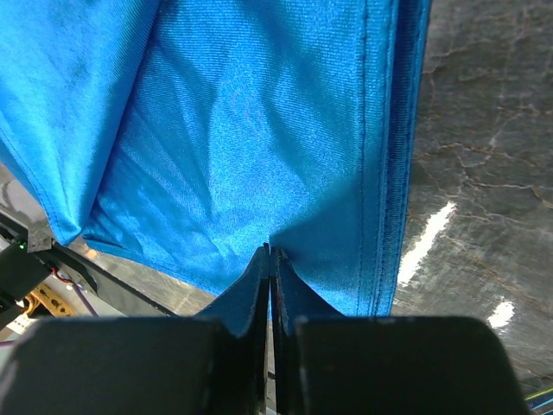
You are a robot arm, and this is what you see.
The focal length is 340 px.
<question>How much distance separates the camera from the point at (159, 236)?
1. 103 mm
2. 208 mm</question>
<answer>2.</answer>
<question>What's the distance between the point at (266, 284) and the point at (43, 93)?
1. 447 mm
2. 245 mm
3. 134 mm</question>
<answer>3.</answer>
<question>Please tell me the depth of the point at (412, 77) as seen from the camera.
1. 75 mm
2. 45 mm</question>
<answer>1.</answer>
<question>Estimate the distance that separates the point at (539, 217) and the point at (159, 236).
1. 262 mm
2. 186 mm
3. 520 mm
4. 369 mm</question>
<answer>2.</answer>
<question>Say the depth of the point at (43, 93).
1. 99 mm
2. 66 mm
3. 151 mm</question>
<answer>3.</answer>
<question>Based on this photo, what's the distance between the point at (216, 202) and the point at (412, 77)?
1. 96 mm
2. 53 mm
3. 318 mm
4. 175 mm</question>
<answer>1.</answer>
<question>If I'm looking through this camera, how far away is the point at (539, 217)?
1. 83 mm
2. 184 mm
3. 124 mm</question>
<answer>1.</answer>
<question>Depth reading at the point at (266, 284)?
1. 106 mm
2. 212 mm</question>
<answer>1.</answer>
